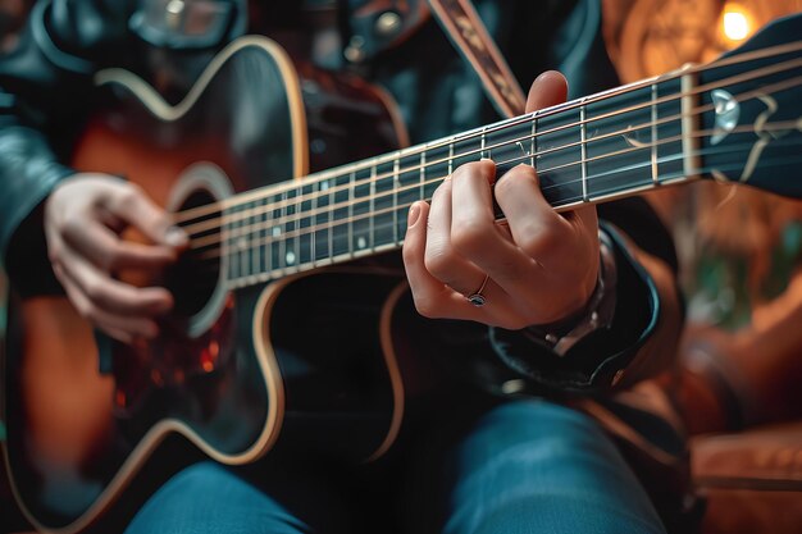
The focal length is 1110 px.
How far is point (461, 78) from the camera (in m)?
1.063
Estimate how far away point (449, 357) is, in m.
1.055
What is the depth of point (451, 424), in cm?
106.7
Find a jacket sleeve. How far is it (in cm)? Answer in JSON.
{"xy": [628, 324], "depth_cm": 85.6}
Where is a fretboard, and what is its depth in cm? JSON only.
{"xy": [414, 173], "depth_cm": 83.8}
